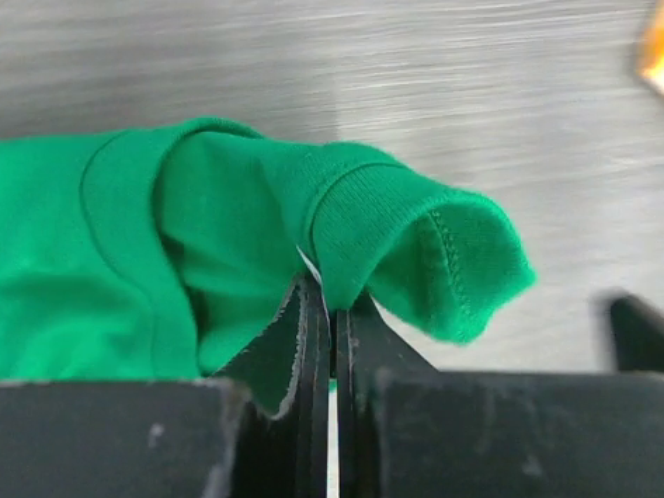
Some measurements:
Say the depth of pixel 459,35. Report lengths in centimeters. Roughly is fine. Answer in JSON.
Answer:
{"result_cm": 35}
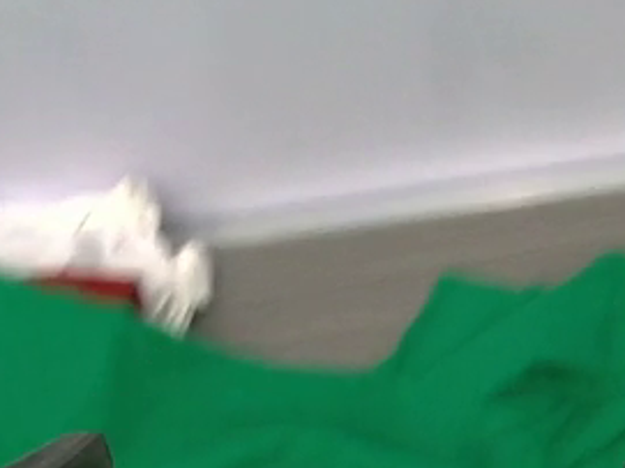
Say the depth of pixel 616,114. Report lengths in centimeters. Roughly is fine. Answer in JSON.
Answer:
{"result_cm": 57}
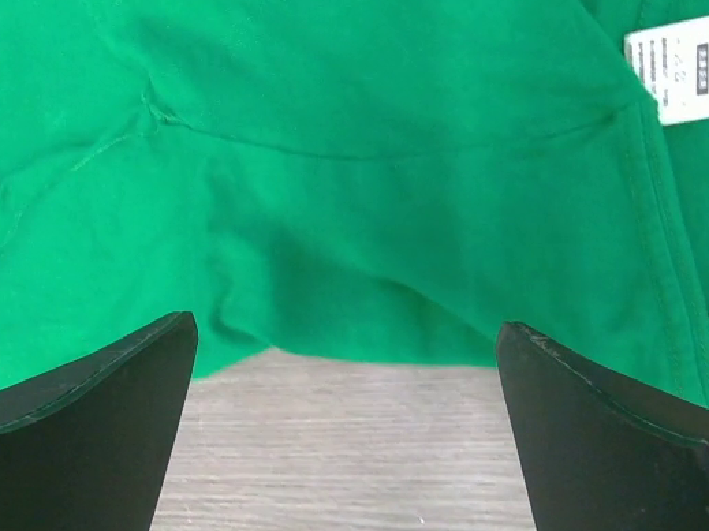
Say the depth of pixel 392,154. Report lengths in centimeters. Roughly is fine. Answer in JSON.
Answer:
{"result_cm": 21}
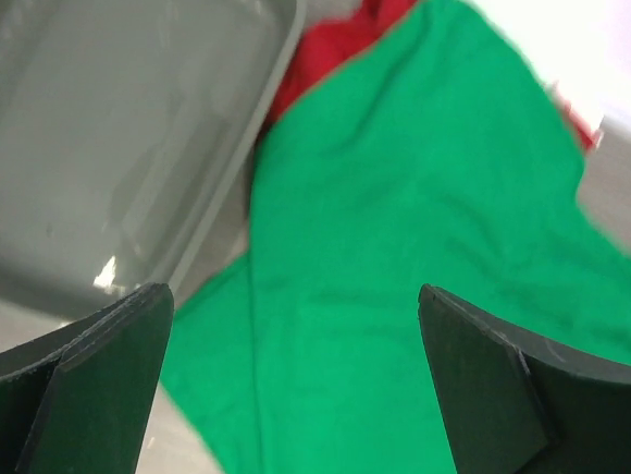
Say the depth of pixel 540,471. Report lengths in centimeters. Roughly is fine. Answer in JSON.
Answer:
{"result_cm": 8}
